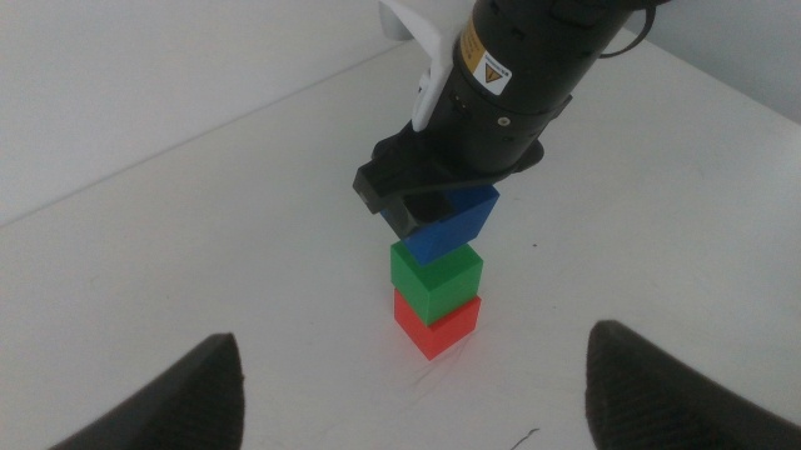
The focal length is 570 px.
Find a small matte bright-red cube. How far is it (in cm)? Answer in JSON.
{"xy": [438, 336], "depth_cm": 45.2}
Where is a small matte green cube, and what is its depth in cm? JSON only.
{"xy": [438, 285], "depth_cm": 39.6}
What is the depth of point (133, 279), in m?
0.541
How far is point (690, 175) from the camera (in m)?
0.601
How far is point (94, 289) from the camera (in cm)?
53.4
